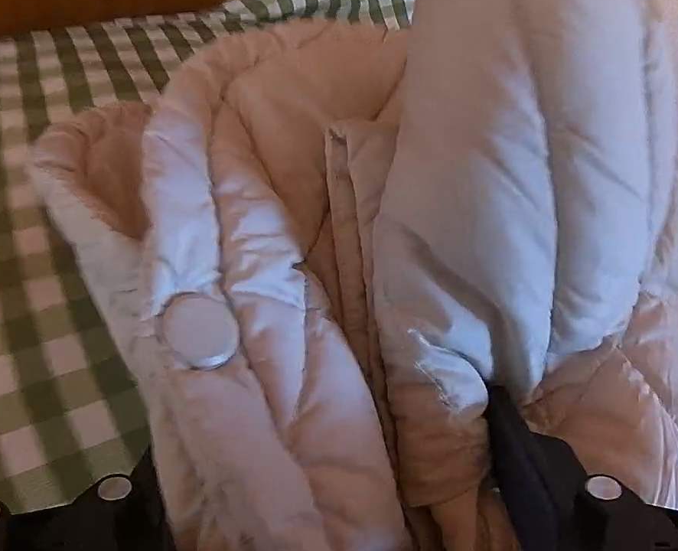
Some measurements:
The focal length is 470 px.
- Report the depth value at the spot at pixel (47,273). Tell me briefly.
- Approximately 17.7 centimetres.
- Depth of the spot at pixel (51,428) from the viewer? Tell me briefly.
- Looks like 14.1 centimetres.
- What is the Euclidean distance between the spot at pixel (33,437) and the spot at pixel (425,330)? Answer in a sentence.
- The distance is about 14.2 centimetres.
- How far back from the lens is the spot at pixel (126,52)? Tell me briefly.
- About 28.4 centimetres from the camera.
- Estimate the distance between the camera and the spot at pixel (239,484). Tell me briefly.
- Around 7.5 centimetres.
- Estimate the real-world distance between the spot at pixel (126,52) and the spot at pixel (51,428). Tell me briefly.
- Roughly 26.2 centimetres in a straight line.
